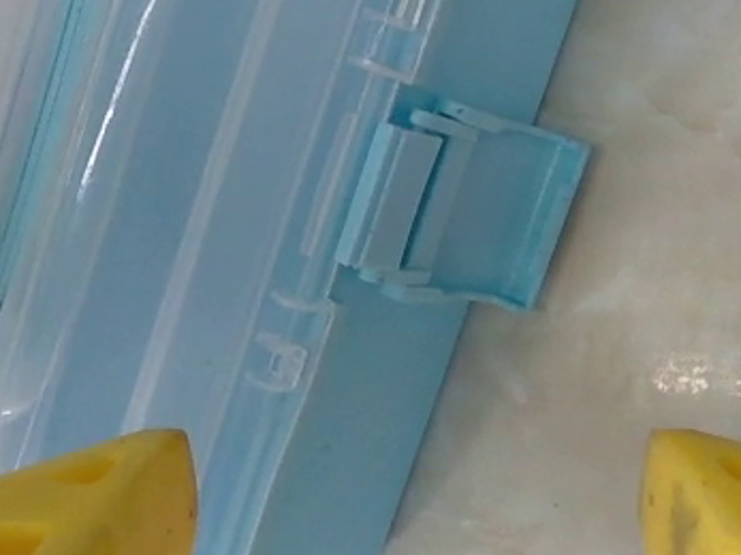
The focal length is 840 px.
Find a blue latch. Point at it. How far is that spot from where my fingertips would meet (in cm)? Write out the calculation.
Where the fingertips would meet: pixel (418, 471), depth ~ 9.3 cm
Blue latch: pixel (466, 193), depth ~ 19.9 cm
Forward = object depth - fingertip depth = 19.9 - 9.3 = 10.6 cm
Right of the fingertips ~ 1.2 cm
Down from the fingertips ~ -2.6 cm
Total distance = sqrt(forward**2 + right**2 + down**2) = sqrt(10.6**2 + 1.2**2 + (-2.6)**2) = 11.0 cm
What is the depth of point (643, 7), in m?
0.22
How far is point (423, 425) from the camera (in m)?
0.24
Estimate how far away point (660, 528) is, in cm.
8.8
